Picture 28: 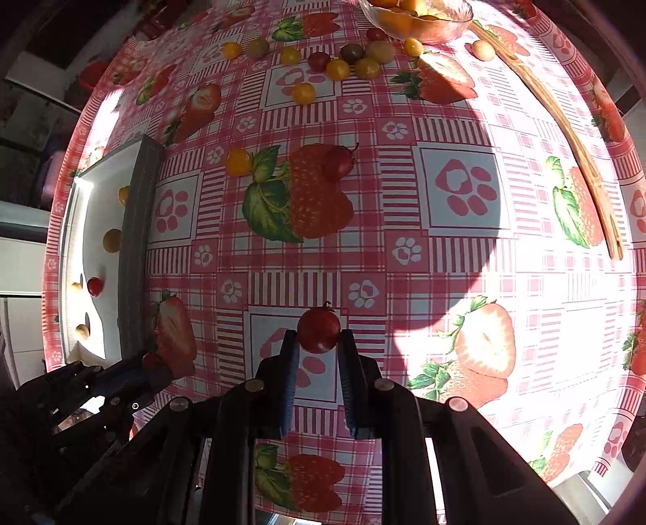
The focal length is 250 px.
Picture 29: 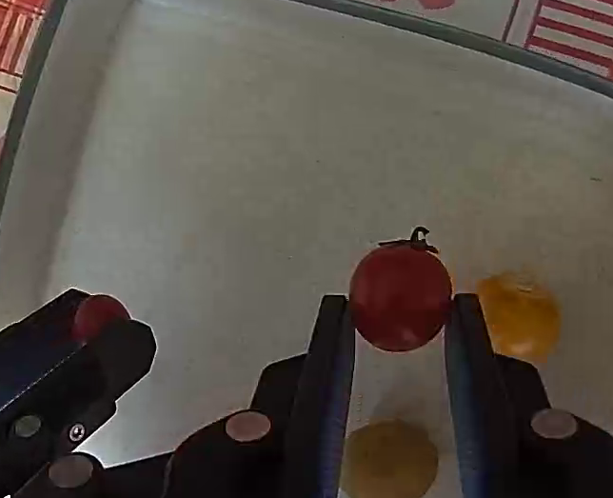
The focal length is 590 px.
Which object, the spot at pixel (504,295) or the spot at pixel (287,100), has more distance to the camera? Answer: spot at pixel (287,100)
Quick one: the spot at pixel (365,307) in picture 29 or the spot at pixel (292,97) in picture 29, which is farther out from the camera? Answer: spot at pixel (292,97) in picture 29
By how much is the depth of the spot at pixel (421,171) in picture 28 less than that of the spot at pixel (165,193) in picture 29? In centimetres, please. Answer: 4
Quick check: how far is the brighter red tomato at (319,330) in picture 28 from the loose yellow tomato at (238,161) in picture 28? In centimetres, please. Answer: 14
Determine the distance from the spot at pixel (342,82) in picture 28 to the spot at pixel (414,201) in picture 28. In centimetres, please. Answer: 13
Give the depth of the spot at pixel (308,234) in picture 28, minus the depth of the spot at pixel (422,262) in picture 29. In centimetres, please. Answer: 5
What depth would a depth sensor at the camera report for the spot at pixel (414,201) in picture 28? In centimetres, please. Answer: 15
